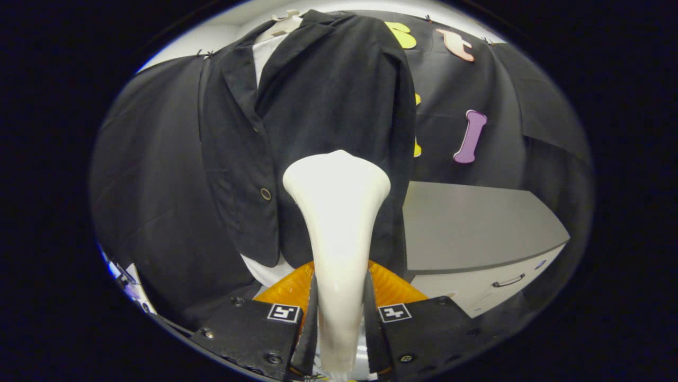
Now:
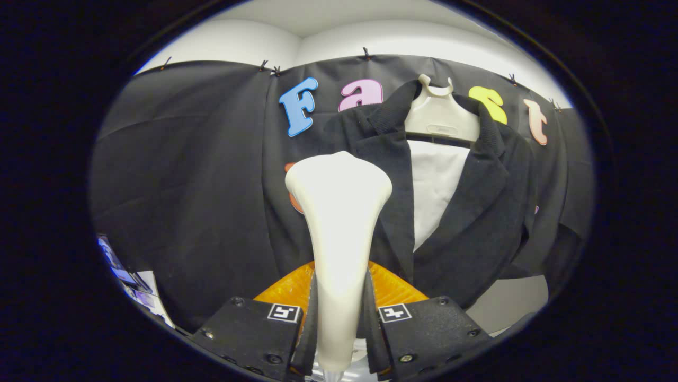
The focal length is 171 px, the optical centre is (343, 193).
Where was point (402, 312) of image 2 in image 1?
on the gripper
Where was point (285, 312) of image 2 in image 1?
on the gripper
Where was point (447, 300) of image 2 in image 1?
on the gripper
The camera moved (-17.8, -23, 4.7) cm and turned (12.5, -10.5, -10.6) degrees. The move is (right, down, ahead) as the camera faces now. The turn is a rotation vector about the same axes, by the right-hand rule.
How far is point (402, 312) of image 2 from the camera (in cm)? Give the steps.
In image 1: it moves with the camera, so can't triangulate
Estimated depth ~ 5.5 cm
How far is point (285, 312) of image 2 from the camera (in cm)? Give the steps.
In image 1: it moves with the camera, so can't triangulate
Estimated depth ~ 5.5 cm
